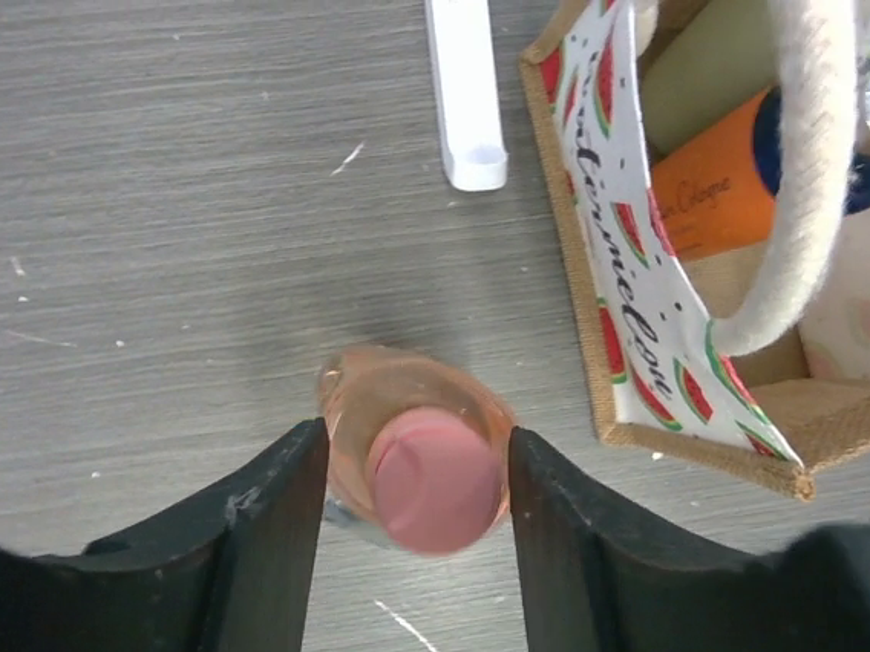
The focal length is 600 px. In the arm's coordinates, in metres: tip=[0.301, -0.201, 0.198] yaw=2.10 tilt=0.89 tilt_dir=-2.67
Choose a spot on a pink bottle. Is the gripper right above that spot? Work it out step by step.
Pink bottle: pixel (428, 478)
Going straight down, the gripper lands at: (415, 437)
Error right in the picture ≈ 0.002 m
Error up in the picture ≈ -0.007 m
Picture right, in the arm's axes = (cos(yaw), sin(yaw)) = (cos(2.10), sin(2.10)) = (-0.505, 0.863)
Picture up, in the arm's axes = (-sin(yaw), cos(yaw)) = (-0.863, -0.505)
Move = error right × picture right + error up × picture up = 0.002 × (-0.505, 0.863) + (-0.007) × (-0.863, -0.505) = (0.005, 0.005) m
Target = tip + move = (0.301, -0.201) + (0.005, 0.005) = (0.306, -0.196) m
Distance to move = √(0.005² + 0.005²) = 0.007 m
Lined up (within 0.02 m)? 0.007 < 0.02, so yes
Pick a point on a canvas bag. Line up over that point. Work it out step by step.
Canvas bag: pixel (869, 421)
Going straight down, the gripper lands at: (415, 437)
Error right in the picture ≈ 0.156 m
Error up in the picture ≈ 0.001 m
Picture right, in the arm's axes = (cos(yaw), sin(yaw)) = (cos(2.10), sin(2.10)) = (-0.505, 0.863)
Picture up, in the arm's axes = (-sin(yaw), cos(yaw)) = (-0.863, -0.505)
Move = error right × picture right + error up × picture up = 0.156 × (-0.505, 0.863) + 0.001 × (-0.863, -0.505) = (-0.080, 0.134) m
Target = tip + move = (0.301, -0.201) + (-0.080, 0.134) = (0.221, -0.067) m
Distance to move = √((-0.080)² + 0.134²) = 0.156 m
Lined up to begin with (within 0.02 m)? 0.156 ≥ 0.02, so no
